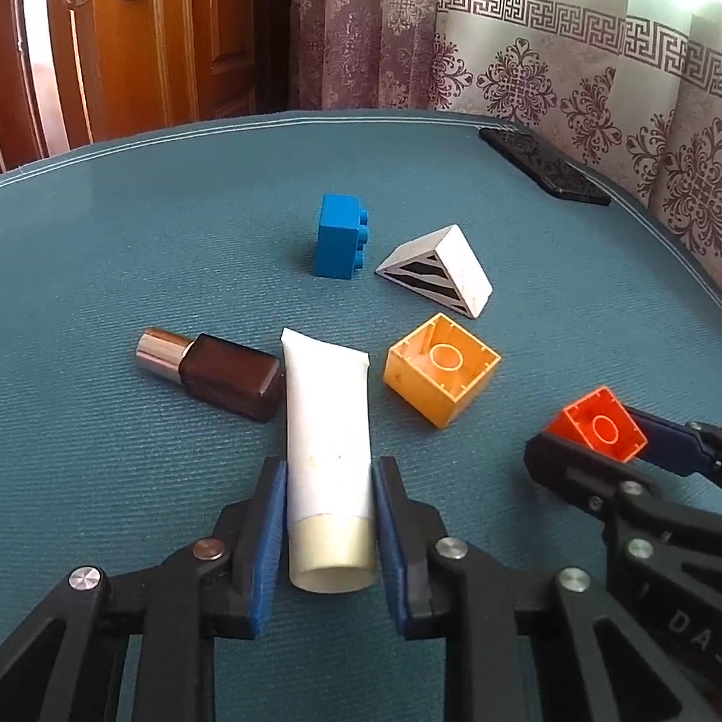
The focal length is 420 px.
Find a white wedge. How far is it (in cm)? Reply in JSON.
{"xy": [444, 272], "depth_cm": 18.4}
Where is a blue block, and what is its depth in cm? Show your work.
Pixel: (340, 234)
Endpoints: (317, 234), (367, 240)
Size in the image = √((367 - 317)² + (240 - 234)²) = 50 px
True size ≈ 2.4 cm
Depth = focal length · true size / size in the image = 420 · 2.4 / 50 = 20.2 cm
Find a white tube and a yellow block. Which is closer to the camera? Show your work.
White tube: at (327, 437), depth ≈ 11.8 cm
Yellow block: at (441, 369), depth ≈ 14.5 cm
Compare the depths: 11.8 < 14.5
Closer: white tube
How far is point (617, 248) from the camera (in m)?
0.256
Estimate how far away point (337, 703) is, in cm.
9.0
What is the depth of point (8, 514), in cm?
11.5
